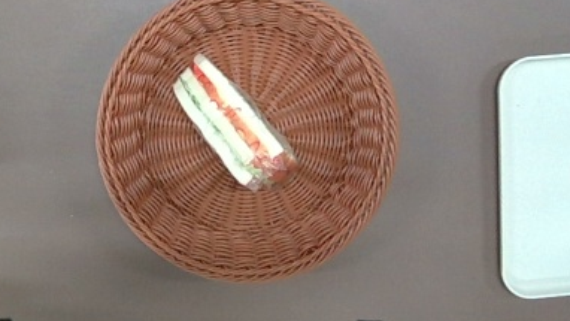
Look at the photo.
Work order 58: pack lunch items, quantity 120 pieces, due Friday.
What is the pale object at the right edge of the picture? It looks like a pale tray with rounded corners.
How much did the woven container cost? The photo doesn't show its price, so I can't tell.
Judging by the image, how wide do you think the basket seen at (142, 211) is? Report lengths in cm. 29.4 cm
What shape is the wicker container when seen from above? It is round.
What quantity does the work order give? 120 pieces
